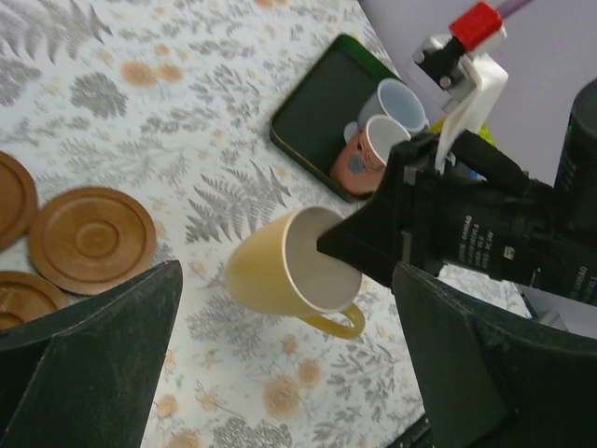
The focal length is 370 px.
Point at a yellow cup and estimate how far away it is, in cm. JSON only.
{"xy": [278, 274], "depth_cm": 24.8}
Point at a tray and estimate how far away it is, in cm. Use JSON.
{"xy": [328, 98], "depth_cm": 59.0}
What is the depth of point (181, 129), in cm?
44.5
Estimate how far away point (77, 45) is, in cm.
42.2
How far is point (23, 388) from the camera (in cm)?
6.2
